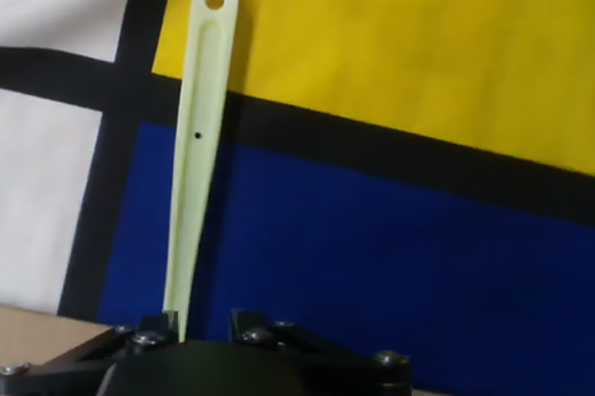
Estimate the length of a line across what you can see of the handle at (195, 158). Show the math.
Physical span ≈ 2.1 cm
Endpoints: (174, 156), (215, 160)
Span in pixels = sqrt((215 - 174)^2 + (160 - 156)^2) = 41 px
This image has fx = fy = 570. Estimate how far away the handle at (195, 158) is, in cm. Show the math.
Depth = focal length * physical span / span in pixels = 570 * 2.1 / 41 = 29.2 cm
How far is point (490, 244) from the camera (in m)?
0.301
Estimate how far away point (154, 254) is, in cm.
30.4
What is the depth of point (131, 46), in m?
0.301
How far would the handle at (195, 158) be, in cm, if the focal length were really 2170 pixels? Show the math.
Depth = focal length * physical span / span in pixels = 2170 * 2.1 / 41 = 111.1 cm
